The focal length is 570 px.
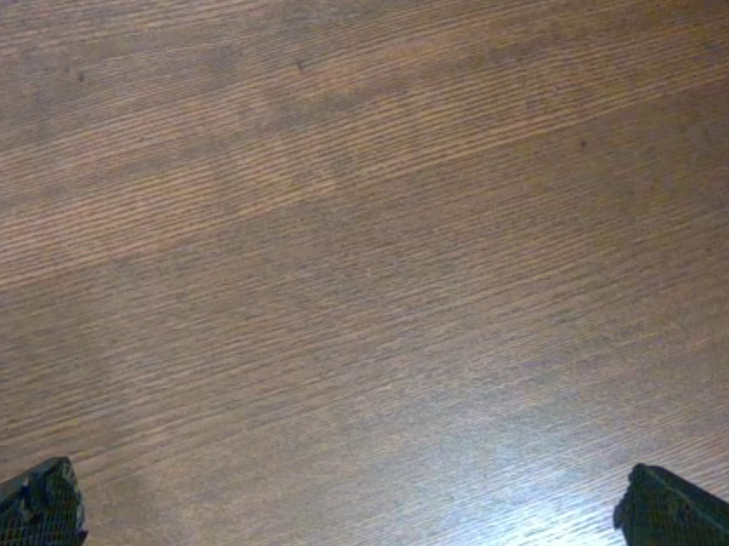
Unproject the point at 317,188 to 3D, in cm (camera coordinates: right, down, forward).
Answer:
(-2.5, -4.5, 30.1)

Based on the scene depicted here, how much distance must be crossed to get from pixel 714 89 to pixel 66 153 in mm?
372

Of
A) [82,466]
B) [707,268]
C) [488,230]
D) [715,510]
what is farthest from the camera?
[707,268]

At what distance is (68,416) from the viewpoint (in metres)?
0.271

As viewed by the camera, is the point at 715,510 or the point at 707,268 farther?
the point at 707,268

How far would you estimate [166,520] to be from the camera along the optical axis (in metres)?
0.275

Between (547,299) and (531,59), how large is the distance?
0.455 feet

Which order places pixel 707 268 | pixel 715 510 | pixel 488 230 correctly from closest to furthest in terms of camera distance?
pixel 715 510 < pixel 488 230 < pixel 707 268

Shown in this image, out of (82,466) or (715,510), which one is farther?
(82,466)

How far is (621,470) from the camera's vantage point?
0.317 metres

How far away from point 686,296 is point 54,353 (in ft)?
1.139

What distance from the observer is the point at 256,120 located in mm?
299

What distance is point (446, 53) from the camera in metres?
0.320

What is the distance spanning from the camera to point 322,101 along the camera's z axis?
1.003 ft

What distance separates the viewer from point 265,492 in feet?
0.931

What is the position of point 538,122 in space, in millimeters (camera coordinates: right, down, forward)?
(99, -86, 326)

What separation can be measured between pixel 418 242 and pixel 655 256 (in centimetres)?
14.2

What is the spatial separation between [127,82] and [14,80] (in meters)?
0.055

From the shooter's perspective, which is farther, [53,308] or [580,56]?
[580,56]

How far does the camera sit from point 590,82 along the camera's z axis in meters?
0.334

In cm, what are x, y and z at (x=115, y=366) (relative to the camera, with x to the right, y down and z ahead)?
(-12.4, 4.6, 27.7)

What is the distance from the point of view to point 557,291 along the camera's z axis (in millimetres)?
320

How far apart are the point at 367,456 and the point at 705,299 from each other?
0.716 ft
